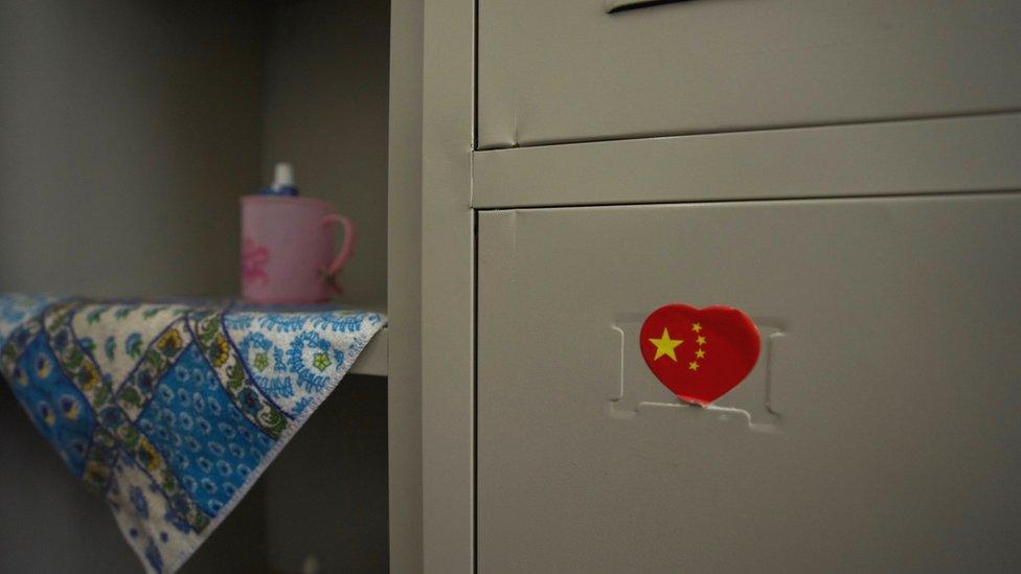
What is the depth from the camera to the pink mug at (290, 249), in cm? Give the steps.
Opposite edges: (240, 242), (354, 242)
True size parallel to the image plane ≈ 12.6 cm
Size in the image = 354 - 240 = 114 px
Focal length ≈ 590 px
Depth = focal length × true size / size in the image = 590 × 12.6 / 114 = 65.2 cm
